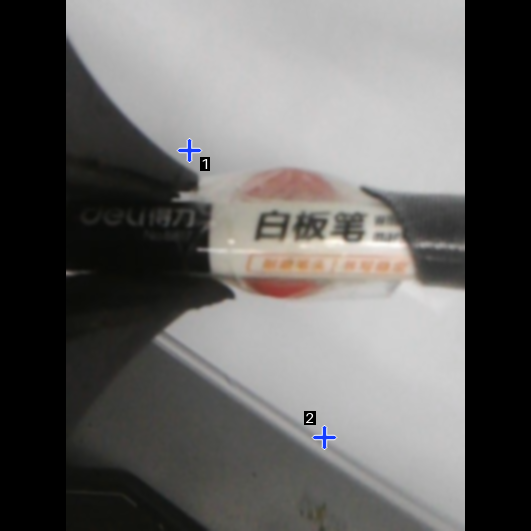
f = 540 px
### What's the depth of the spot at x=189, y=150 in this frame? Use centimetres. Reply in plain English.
The depth is 31.7cm.

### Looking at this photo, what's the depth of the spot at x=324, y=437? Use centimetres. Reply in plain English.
The spot at x=324, y=437 sits about 39.3cm away.

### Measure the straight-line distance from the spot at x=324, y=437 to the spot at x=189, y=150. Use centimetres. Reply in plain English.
It's about 22.3cm.

